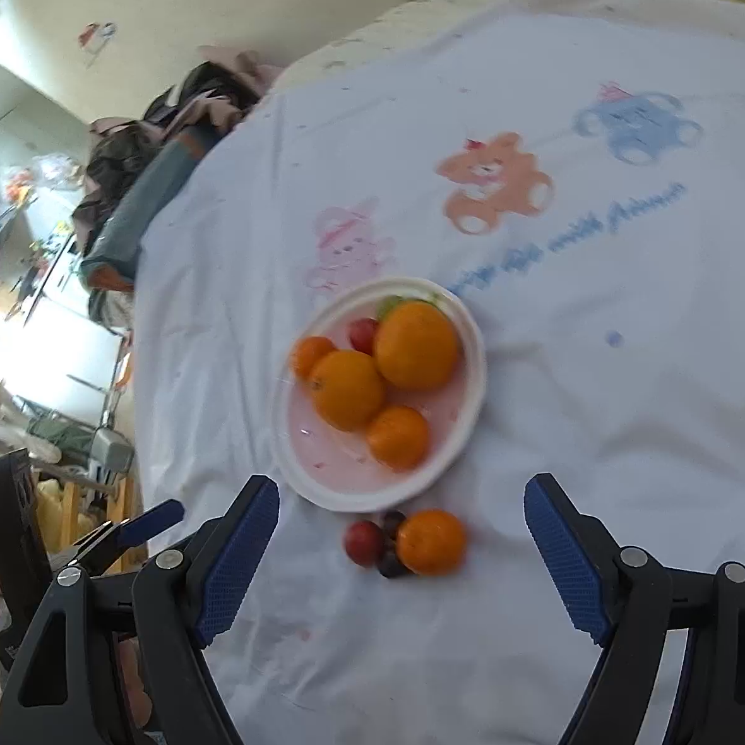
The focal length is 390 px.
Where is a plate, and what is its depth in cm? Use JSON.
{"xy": [330, 466], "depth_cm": 31.0}
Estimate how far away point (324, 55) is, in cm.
68.6
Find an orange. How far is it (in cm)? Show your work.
Position in the image: (415, 338)
Endpoints: (416, 300), (416, 390)
Size in the image = 390 - 300 = 90 px
Real size ≈ 6.3 cm
Distance from the camera = focal length × real size / size in the image = 390 × 6.3 / 90 = 27.3 cm
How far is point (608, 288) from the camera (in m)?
0.23
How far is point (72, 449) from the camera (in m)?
1.65
